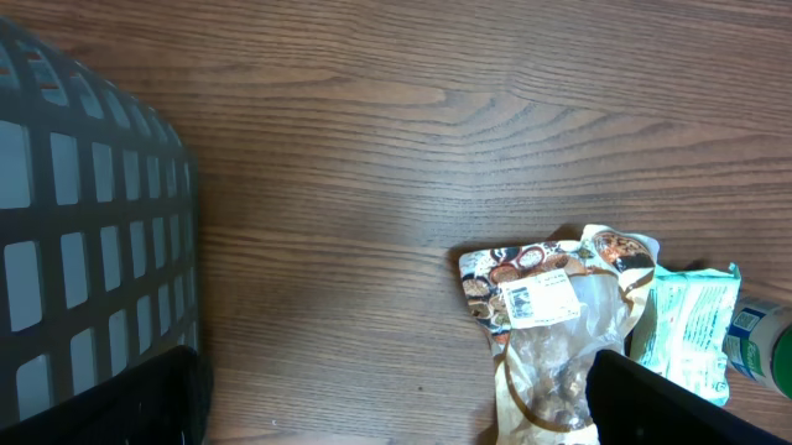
How much reach is still needed along the approach axis to get level with the snack bag seen at (557, 292) in metres?
Answer:
0.166 meters
Tell me whether the snack bag seen at (557, 292) is left or right of the end effector.
Answer:
right
